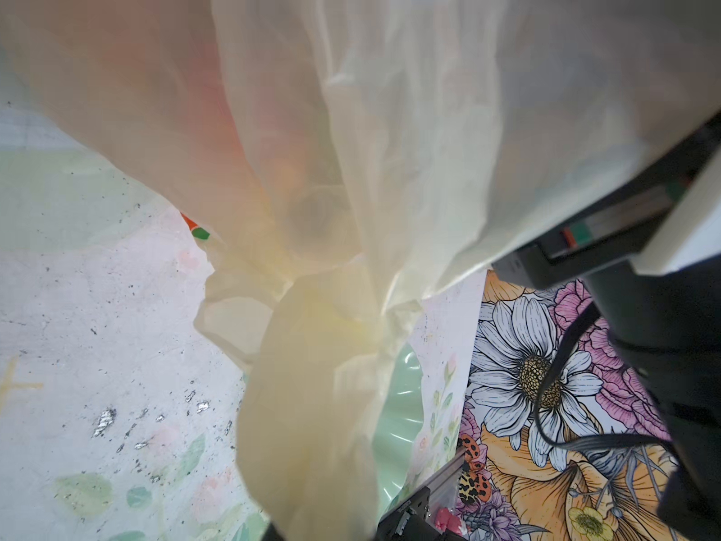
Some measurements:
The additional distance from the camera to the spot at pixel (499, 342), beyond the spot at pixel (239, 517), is 52.0 cm.
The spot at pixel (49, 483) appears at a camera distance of 17.1 cm.
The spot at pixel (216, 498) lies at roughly 26.9 cm from the camera.
